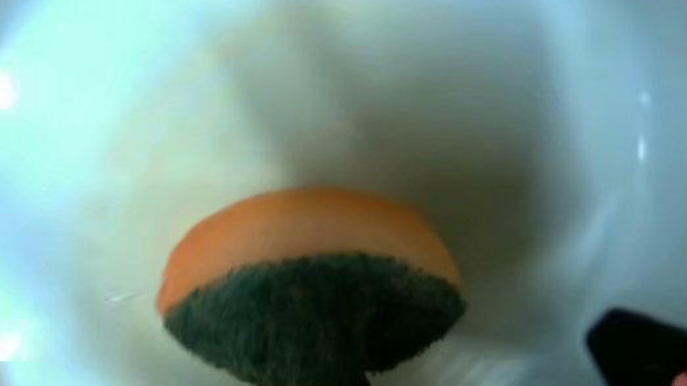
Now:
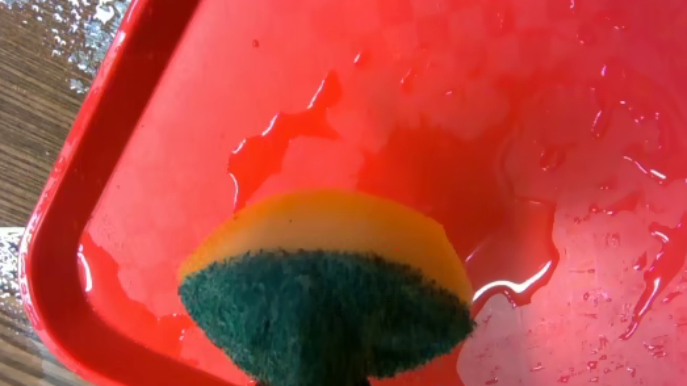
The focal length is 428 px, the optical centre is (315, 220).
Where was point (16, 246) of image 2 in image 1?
out of view
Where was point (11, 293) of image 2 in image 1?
out of view
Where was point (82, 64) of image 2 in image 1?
out of view
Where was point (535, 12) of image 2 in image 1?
out of view
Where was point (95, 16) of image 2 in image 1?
out of view
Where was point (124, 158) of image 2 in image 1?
out of view
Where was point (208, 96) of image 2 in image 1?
out of view
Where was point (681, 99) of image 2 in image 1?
out of view
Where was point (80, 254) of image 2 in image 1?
out of view
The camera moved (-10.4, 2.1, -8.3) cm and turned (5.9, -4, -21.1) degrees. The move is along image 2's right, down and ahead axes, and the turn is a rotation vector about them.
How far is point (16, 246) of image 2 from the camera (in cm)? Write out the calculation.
Same point in image 1: out of view, so can't triangulate
Depth ≈ 16.1 cm
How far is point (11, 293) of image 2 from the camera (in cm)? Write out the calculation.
Same point in image 1: out of view, so can't triangulate
Depth ≈ 16.6 cm
